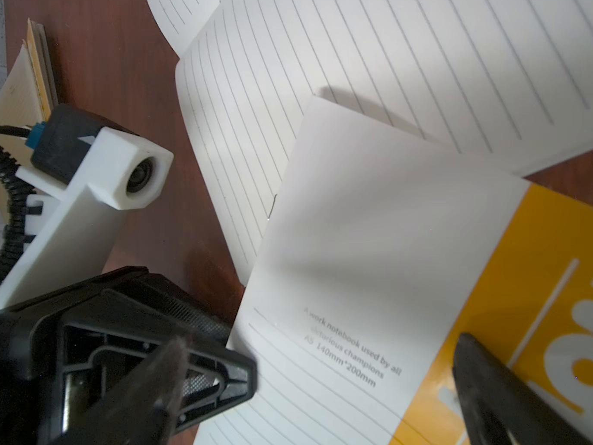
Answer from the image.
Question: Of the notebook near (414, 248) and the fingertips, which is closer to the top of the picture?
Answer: the notebook near (414, 248)

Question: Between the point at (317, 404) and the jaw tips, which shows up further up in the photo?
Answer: the jaw tips

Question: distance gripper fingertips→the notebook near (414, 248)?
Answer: approx 4.4 cm

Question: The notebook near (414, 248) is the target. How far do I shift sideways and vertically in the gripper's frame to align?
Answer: right 3.1 cm and up 2.5 cm

